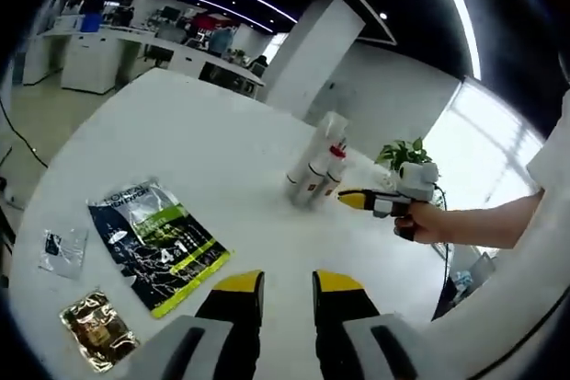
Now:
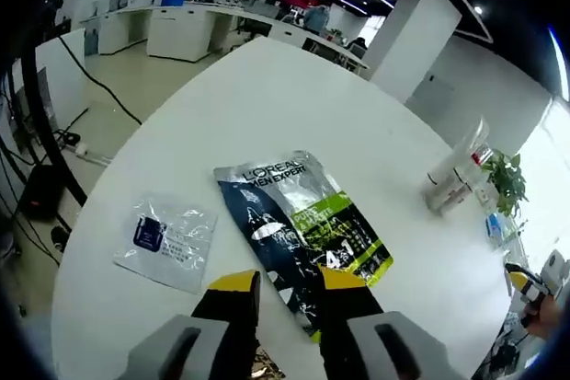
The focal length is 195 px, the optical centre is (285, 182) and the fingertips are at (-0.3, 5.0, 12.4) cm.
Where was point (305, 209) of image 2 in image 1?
[145, 220]
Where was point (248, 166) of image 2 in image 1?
[110, 194]
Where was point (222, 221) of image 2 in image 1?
[92, 233]
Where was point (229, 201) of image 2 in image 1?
[95, 219]
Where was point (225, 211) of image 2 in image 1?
[93, 226]
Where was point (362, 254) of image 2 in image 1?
[195, 250]
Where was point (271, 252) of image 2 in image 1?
[120, 251]
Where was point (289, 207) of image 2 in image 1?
[133, 220]
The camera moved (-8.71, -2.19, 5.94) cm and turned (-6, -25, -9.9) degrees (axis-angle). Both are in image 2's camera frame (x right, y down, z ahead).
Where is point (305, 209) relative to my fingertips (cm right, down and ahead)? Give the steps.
Match in image 1: (145, 220)
Lens distortion: too large to triangulate
Depth by eye: about 16.4 cm
Right of the camera = (x - centre x) * depth / focal length = (305 - 285) * 16.4 / 195 = 1.7 cm
Down from the camera = (y - centre y) * depth / focal length = (209 - 182) * 16.4 / 195 = 2.3 cm
From the fingertips = (right, down, depth) - fingertips = (1.7, 2.3, 16.4) - (-0.3, 5.0, 12.4) = (2.0, -2.7, 4.0) cm
Between the fingers? no
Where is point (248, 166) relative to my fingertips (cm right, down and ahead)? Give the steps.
Match in image 1: (110, 194)
Lens distortion: too large to triangulate
Depth by eye: about 16.5 cm
Right of the camera = (x - centre x) * depth / focal length = (248 - 285) * 16.5 / 195 = -3.1 cm
Down from the camera = (y - centre y) * depth / focal length = (166 - 182) * 16.5 / 195 = -1.4 cm
From the fingertips = (right, down, depth) - fingertips = (-3.1, -1.4, 16.5) - (-0.3, 5.0, 12.4) = (-2.8, -6.4, 4.1) cm
Between the fingers? no
